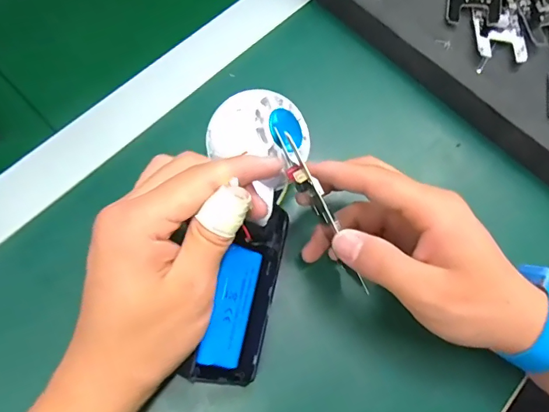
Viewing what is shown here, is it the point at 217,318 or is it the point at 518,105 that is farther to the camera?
the point at 518,105

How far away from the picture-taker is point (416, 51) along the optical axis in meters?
0.33

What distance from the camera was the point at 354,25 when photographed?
35.2cm

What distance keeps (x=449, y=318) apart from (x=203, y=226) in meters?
0.13

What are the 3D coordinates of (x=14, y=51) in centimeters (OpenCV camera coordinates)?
(-20.5, -12.2, 34.7)

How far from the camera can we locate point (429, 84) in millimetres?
338

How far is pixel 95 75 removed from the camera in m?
0.37

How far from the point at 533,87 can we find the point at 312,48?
0.17m

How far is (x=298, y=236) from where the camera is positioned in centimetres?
29.7

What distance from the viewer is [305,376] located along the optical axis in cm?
27.8

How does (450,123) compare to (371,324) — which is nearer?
(371,324)

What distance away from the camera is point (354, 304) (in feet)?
0.95

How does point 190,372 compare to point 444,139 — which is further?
point 444,139

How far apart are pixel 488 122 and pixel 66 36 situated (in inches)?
13.76

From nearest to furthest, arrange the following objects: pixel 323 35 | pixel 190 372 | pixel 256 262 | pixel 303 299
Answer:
pixel 190 372 → pixel 256 262 → pixel 303 299 → pixel 323 35

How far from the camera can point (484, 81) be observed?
329 millimetres

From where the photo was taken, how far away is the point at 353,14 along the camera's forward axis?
34.7 cm

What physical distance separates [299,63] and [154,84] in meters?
0.11

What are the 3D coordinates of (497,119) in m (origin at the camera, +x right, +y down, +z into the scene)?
(0.162, -0.063, 0.320)

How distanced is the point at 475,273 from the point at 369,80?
0.18m

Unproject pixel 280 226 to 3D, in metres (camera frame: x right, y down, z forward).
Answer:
(0.004, 0.013, 0.274)

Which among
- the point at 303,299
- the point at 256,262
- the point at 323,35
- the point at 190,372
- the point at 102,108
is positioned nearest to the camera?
the point at 190,372

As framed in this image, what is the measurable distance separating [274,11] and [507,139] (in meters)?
0.21
